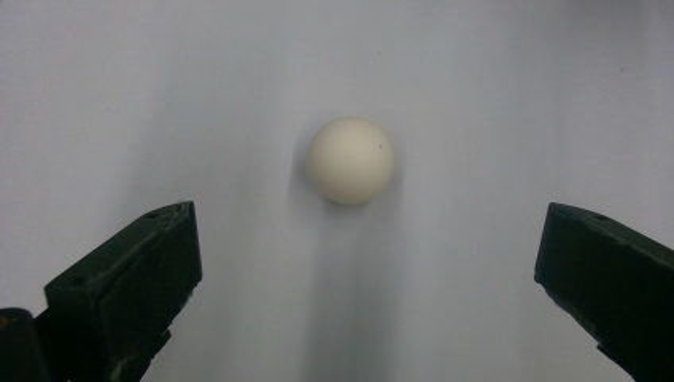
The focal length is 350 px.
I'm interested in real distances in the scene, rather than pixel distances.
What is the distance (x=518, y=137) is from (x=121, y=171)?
219mm

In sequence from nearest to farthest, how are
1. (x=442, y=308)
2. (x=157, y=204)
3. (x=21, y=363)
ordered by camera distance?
(x=21, y=363)
(x=442, y=308)
(x=157, y=204)

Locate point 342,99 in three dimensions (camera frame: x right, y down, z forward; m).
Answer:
(0.003, -0.052, 0.196)

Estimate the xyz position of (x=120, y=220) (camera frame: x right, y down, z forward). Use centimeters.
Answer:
(-11.7, 1.6, 18.5)

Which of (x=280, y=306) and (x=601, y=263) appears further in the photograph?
(x=280, y=306)

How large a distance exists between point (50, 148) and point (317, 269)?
17.1 cm

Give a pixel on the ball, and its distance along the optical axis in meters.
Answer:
(350, 160), 0.145 meters

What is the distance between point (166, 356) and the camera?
0.165m

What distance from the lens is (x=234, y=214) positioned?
0.182m

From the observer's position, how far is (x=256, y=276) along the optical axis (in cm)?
17.2

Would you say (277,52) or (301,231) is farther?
(277,52)

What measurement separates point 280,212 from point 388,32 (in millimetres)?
125

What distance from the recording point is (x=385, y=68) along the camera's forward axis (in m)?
0.200

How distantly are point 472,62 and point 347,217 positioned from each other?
0.380ft

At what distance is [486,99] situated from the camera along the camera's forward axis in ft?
0.629

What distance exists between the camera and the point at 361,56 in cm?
20.3

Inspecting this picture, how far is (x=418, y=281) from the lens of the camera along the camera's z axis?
0.550ft

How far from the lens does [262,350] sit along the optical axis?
0.163 metres
